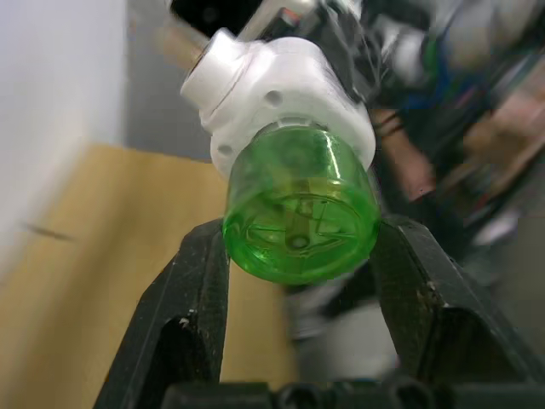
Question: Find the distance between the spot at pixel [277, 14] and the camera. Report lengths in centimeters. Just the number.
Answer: 14.8

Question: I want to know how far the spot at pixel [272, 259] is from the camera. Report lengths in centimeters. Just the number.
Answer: 9.9

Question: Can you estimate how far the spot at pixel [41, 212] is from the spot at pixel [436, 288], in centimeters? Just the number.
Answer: 48.1

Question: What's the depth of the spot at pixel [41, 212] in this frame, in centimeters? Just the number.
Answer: 41.9

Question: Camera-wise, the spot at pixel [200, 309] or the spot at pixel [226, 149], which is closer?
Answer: spot at pixel [200, 309]

